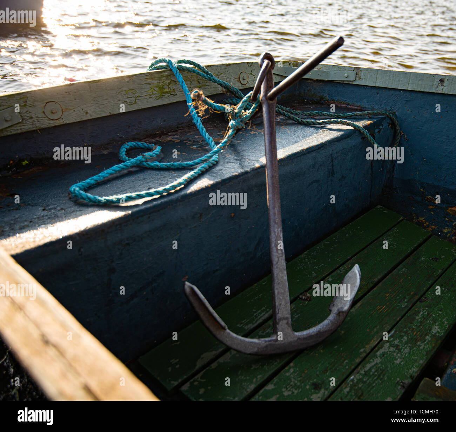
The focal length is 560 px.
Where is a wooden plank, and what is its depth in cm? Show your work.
Position in the image: (260, 301)
Endpoints: (152, 374), (391, 211)
Apparent size = √((391 - 152)² + (374 - 211)²) = 289 px
True size ≈ 74.0 cm
Distance from the camera = focal length · true size / apparent size = 560 · 74.0 / 289 = 143.4 cm
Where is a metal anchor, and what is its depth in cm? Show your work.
Position in the image: (275, 228)
Endpoints: (273, 57), (273, 353)
Apparent size = 353 - 57 = 296 px
True size ≈ 65.3 cm
Distance from the camera = focal length · true size / apparent size = 560 · 65.3 / 296 = 123.5 cm
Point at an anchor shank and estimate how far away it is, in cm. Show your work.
Position in the image: (274, 215)
Endpoints: (265, 60), (283, 336)
Apparent size = √((283 - 265)² + (336 - 60)²) = 277 px
True size ≈ 61.2 cm
Distance from the camera = focal length · true size / apparent size = 560 · 61.2 / 277 = 123.7 cm
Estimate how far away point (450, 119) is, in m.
1.805
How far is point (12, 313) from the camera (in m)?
0.872
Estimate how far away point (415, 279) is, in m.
1.577
